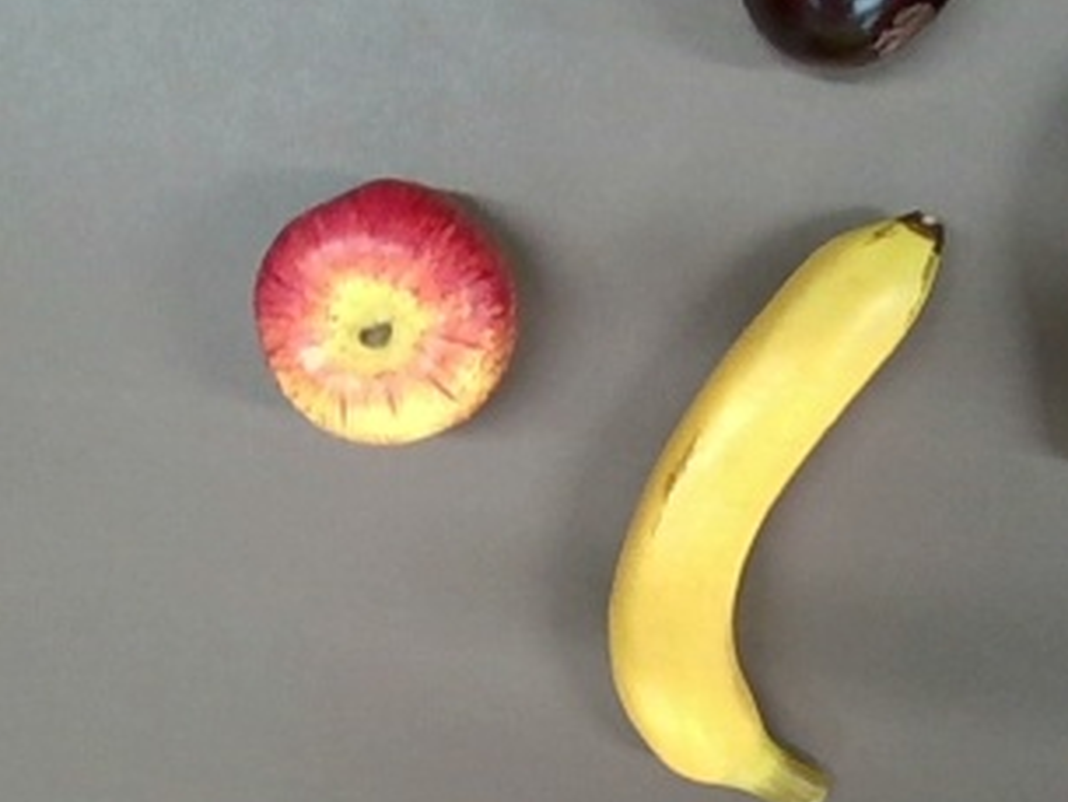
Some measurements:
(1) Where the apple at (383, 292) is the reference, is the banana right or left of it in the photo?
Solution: right
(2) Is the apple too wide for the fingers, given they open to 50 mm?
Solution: yes
